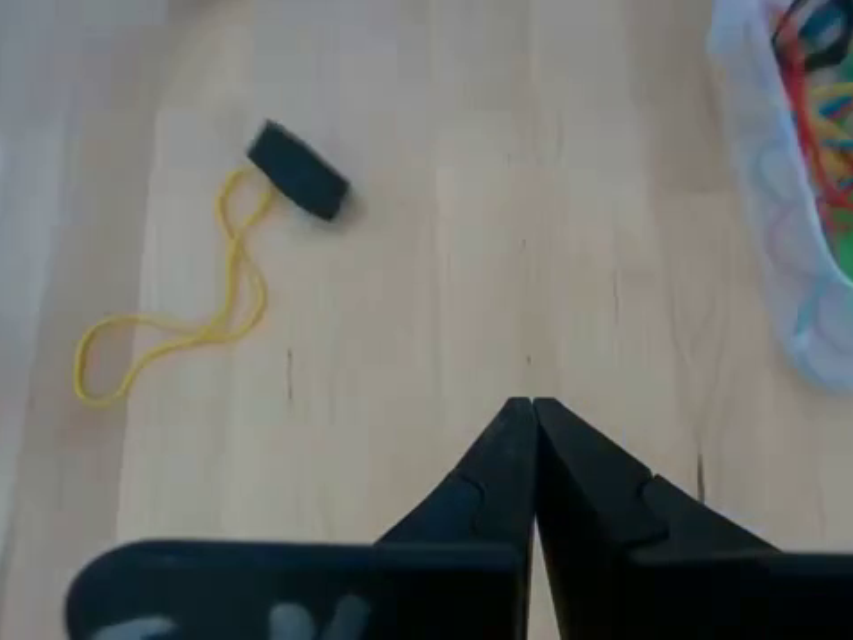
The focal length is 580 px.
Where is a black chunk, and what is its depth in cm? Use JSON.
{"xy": [297, 172], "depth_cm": 25.3}
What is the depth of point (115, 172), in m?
0.283
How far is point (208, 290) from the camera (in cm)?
26.1
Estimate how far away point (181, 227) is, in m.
0.271
